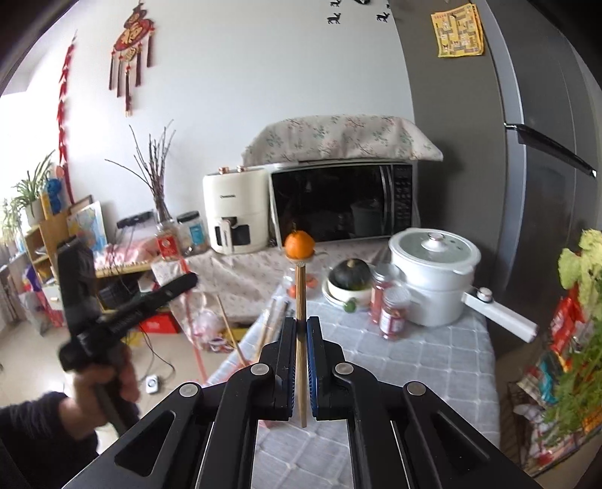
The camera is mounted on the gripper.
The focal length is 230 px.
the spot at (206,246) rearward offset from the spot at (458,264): 17 inches
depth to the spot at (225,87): 29 inches
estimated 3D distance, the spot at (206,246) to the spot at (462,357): 35 inches
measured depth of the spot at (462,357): 15 inches
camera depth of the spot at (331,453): 11 inches
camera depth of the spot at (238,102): 31 inches
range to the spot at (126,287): 34 inches
